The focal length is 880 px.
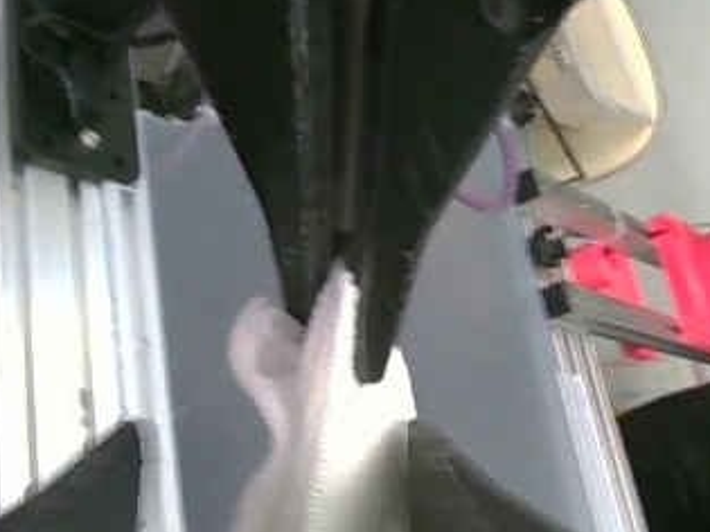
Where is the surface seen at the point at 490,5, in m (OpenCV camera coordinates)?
(0.012, -0.023, 0.080)

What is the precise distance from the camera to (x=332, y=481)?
0.12 m

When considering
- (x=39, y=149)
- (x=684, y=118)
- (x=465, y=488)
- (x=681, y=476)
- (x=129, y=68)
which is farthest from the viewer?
(x=684, y=118)

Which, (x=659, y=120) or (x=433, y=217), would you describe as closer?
(x=433, y=217)

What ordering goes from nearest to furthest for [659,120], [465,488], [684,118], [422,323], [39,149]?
1. [465,488]
2. [39,149]
3. [422,323]
4. [659,120]
5. [684,118]

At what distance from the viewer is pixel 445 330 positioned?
2.089ft

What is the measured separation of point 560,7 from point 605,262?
871mm

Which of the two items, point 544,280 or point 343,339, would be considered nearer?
point 343,339

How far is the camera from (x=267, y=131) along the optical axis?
97 millimetres

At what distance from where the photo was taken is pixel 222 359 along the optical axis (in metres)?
0.45

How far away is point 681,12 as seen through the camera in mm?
2798

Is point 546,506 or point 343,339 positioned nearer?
point 343,339

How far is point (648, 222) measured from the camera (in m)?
1.05

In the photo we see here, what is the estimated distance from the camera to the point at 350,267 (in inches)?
4.59

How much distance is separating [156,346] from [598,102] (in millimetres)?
1019

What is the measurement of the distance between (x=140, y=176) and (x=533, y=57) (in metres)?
0.40

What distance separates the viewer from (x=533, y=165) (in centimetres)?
88.1

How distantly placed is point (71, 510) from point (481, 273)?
0.63 metres

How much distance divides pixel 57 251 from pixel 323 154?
12.98 inches

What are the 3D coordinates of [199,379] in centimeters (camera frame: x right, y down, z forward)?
(-7.8, 5.7, 43.8)

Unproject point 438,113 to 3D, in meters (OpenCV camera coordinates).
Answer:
(0.009, -0.016, 0.092)

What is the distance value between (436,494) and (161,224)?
0.37 meters

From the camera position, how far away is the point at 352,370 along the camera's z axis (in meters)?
0.12
